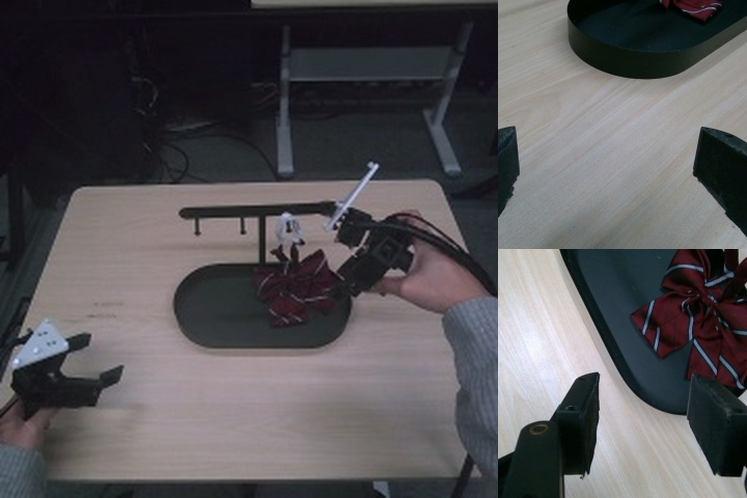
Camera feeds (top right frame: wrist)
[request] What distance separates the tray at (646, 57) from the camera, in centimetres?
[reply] Around 20.9 centimetres.
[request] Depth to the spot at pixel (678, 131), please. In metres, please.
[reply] Around 0.195 metres.
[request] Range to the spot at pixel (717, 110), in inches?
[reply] Around 8.5 inches.
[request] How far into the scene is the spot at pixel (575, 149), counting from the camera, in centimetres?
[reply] Around 17.0 centimetres.
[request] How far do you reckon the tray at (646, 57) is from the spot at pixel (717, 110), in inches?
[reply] Around 3.1 inches.
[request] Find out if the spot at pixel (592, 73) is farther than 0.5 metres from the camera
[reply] No.
